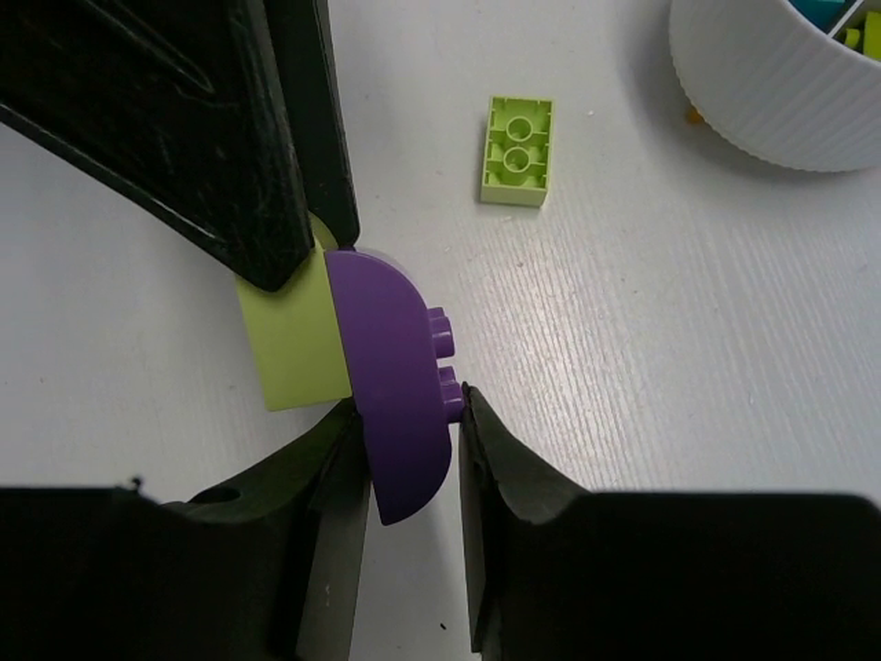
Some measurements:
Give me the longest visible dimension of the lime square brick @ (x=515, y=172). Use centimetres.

5 centimetres

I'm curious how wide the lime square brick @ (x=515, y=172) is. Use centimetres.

3 centimetres

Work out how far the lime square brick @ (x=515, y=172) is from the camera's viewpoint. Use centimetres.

26 centimetres

